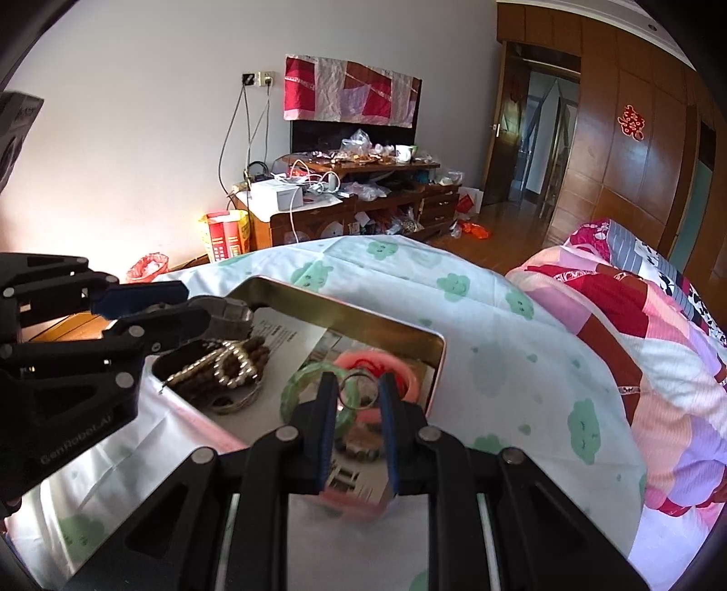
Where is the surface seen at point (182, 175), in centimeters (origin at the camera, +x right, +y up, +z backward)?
(-85.1, 66.6, -106.9)

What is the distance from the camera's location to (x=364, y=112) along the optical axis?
4.272 ft

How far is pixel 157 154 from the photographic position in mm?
920

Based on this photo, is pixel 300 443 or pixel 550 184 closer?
pixel 300 443

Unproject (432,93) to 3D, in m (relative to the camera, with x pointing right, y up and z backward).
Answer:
(0.606, 1.670, -1.614)

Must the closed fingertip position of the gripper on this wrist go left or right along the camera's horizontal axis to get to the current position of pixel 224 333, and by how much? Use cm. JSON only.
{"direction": "left", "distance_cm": 7.7}

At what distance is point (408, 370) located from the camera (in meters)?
0.231

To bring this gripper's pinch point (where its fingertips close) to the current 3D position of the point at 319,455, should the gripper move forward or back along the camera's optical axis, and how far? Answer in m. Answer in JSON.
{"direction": "back", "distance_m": 0.056}

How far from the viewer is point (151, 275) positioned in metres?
1.003

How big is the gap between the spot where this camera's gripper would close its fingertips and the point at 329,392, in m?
0.027

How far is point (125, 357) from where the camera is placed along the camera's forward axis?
0.077m

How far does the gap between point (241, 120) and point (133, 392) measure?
149.9 centimetres

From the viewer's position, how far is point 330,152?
4.340 feet

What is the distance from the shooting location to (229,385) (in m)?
0.194

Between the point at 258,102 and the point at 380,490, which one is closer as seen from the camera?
the point at 380,490

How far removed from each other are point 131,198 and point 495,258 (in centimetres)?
230.8

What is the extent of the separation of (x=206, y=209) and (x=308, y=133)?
2.205ft

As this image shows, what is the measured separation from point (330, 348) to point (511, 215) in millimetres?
3493

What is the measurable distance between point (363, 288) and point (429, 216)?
161.6cm

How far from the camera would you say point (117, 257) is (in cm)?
104.5

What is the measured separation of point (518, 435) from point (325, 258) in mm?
314

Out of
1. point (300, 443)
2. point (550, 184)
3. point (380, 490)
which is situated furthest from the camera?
point (550, 184)

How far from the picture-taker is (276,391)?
0.223 meters

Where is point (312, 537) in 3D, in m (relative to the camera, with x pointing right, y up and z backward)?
(-0.027, -0.147, -0.135)

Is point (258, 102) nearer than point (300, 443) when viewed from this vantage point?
No

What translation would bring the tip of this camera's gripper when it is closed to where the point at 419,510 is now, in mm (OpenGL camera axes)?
(43, -102, -23)

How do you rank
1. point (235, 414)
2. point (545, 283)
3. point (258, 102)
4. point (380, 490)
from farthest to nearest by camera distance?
1. point (258, 102)
2. point (545, 283)
3. point (235, 414)
4. point (380, 490)
